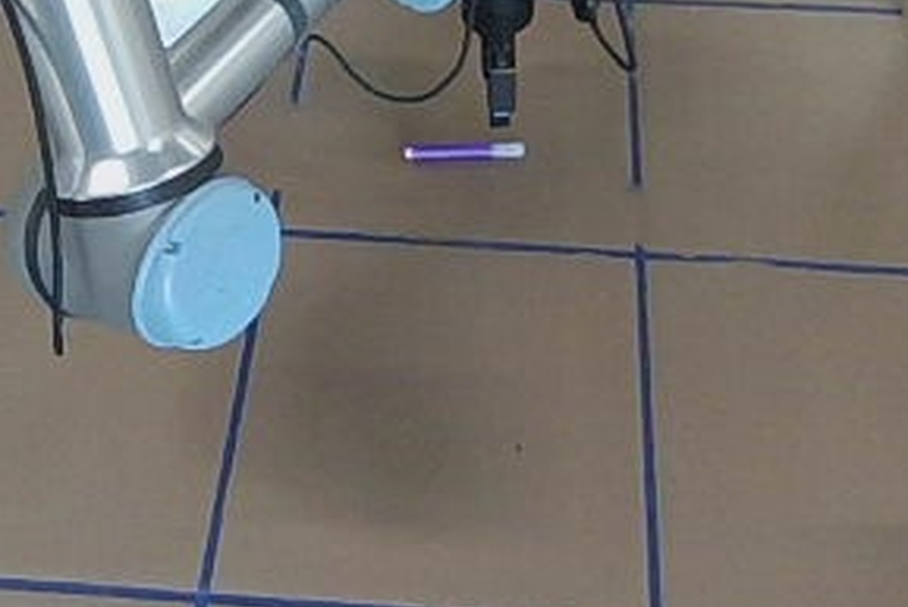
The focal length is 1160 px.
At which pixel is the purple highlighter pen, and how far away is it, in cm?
(513, 149), 131.5 cm
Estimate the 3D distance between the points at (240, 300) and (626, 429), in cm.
48.2
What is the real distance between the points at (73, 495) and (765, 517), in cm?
64.0
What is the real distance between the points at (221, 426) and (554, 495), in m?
0.325
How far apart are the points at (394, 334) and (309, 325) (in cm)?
8.8
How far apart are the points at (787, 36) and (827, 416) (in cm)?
52.7
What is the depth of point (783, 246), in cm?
124.8
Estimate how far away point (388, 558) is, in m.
1.044
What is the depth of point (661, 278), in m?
1.225
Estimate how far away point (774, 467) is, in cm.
109.7
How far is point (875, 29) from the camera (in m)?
1.440
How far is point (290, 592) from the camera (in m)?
1.026
